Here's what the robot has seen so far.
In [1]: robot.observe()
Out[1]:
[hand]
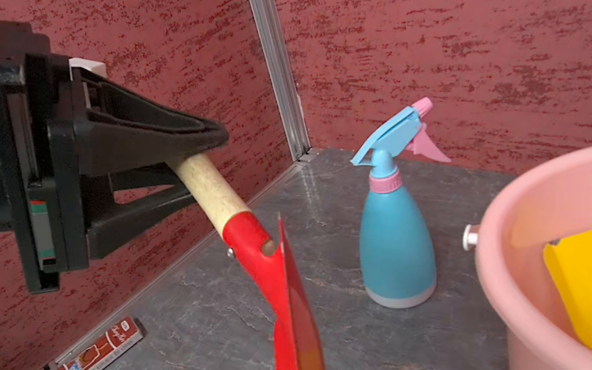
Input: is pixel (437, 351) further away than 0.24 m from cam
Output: Yes
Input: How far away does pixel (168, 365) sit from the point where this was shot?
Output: 0.469 m
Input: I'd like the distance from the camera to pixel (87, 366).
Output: 0.479 m
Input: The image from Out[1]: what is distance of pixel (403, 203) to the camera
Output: 0.424 m
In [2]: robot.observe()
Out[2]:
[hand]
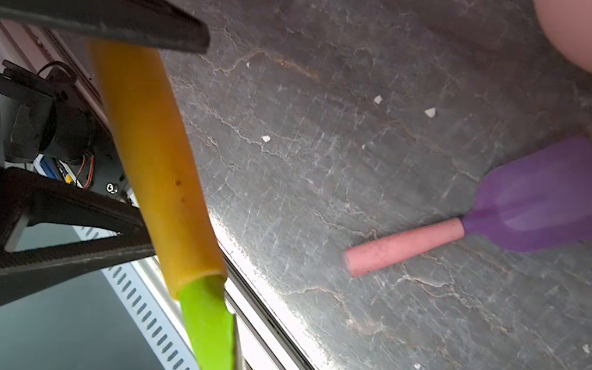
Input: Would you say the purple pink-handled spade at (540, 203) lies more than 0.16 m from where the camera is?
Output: Yes
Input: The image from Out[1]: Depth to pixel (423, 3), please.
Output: 0.614 m
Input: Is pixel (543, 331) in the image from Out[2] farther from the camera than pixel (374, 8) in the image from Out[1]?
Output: No
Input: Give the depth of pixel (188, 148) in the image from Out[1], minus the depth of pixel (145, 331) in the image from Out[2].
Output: -0.249 m
